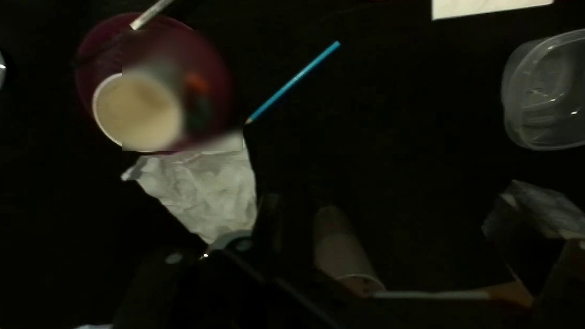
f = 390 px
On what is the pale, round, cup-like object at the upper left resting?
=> A dark maroon plate
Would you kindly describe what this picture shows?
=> A dimly lit dark surface is seen from above, holding a maroon plate with a pale cup-like object, a blue pencil, a crumpled white sheet, a clear plastic container and other items, with part of the picture blurred.
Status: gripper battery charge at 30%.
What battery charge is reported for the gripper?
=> The reported battery charge is 30%.
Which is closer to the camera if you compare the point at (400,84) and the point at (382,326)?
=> The point at (382,326)
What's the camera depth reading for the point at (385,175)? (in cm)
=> ~61.7 cm
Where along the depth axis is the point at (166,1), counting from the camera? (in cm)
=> ~44.6 cm
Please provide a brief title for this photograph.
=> Assorted items on a dark surface
